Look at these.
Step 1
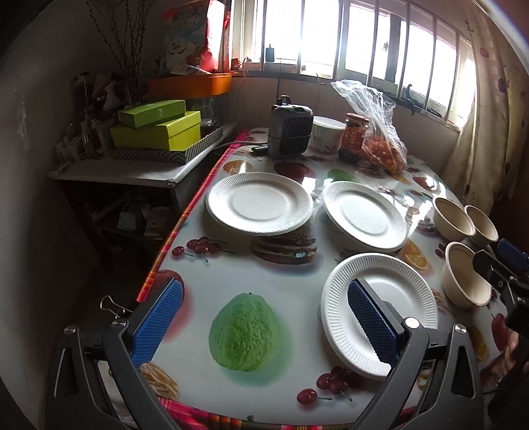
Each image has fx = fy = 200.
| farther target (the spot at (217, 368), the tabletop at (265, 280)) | the tabletop at (265, 280) |
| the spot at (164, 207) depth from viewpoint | 25.4 inches |
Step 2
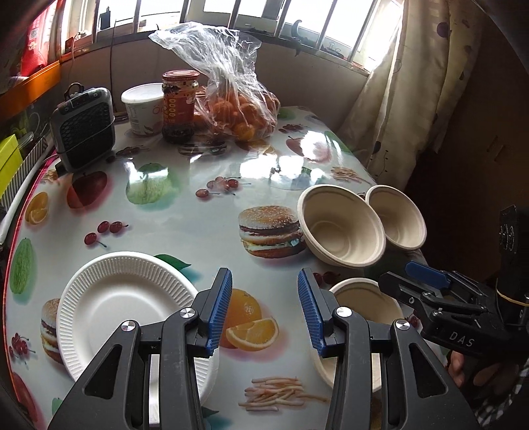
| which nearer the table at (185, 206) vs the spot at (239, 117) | the table at (185, 206) |
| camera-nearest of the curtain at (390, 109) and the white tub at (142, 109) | the white tub |
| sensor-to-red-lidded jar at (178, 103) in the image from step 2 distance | 10.9 inches |
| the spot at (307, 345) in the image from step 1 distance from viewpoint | 7.1 inches |
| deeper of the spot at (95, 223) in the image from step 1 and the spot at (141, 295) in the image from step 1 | the spot at (95, 223) in the image from step 1 |
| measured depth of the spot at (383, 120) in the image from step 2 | 17.6 inches |
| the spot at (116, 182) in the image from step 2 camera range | 10.0 inches |
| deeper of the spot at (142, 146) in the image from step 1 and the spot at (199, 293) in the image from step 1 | the spot at (142, 146) in the image from step 1 |
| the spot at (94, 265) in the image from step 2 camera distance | 6.0 inches |
